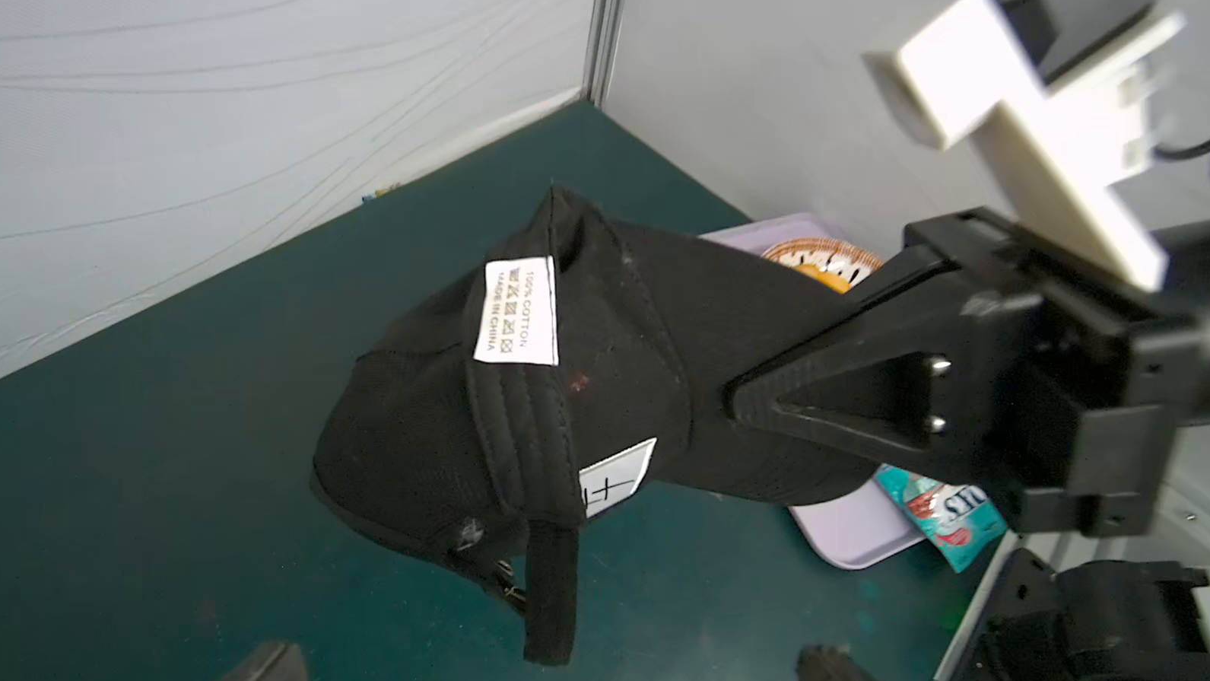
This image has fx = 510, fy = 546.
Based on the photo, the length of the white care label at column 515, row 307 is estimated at 3 cm.
